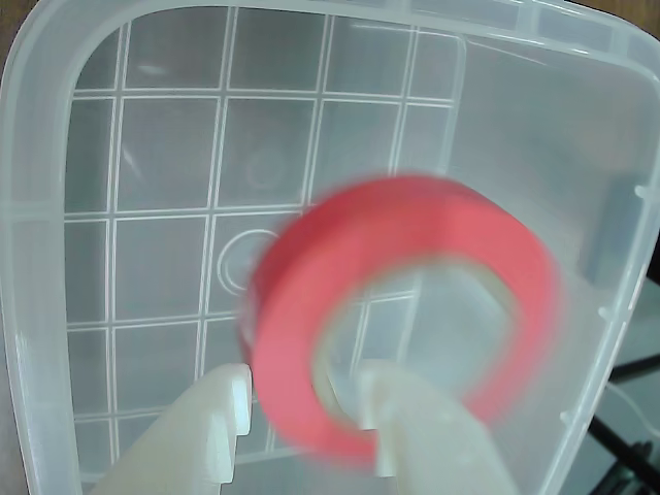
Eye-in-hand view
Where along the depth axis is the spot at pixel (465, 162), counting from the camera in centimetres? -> 20.8 centimetres
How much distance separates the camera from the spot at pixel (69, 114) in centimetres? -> 12.2 centimetres
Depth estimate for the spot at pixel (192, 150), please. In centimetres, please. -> 14.7 centimetres
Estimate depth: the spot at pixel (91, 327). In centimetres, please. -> 15.5 centimetres
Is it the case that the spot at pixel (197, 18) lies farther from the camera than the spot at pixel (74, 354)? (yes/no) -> no
